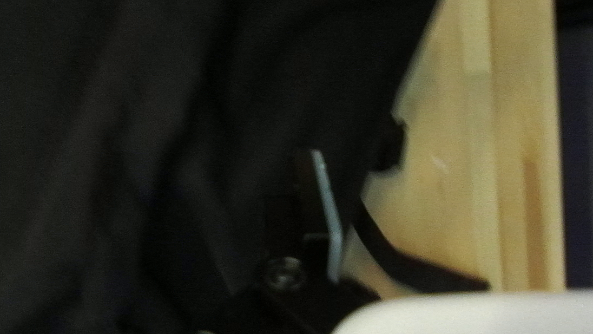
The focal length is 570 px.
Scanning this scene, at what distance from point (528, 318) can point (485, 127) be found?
1.349 feet

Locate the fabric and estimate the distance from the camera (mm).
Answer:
[11,100], 285 mm

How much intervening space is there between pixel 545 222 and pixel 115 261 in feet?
1.260

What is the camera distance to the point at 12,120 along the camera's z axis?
28.6 cm

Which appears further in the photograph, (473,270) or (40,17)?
(473,270)

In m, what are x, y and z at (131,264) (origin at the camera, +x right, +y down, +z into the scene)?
(-0.086, 0.051, 0.290)

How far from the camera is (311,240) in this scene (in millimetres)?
122

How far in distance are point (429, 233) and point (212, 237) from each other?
21.5 cm

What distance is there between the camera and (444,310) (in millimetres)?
92

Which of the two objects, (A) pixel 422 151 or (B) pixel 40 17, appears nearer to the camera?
(B) pixel 40 17

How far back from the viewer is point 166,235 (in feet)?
0.996

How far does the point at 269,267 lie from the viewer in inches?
4.64

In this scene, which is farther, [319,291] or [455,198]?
[455,198]

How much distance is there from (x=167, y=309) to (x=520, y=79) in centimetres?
35.2

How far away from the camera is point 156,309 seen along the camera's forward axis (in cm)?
30.5

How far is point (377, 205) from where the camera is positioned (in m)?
0.434

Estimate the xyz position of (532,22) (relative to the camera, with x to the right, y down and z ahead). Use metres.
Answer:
(0.198, -0.122, 0.498)

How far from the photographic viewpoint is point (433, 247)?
46.0 cm
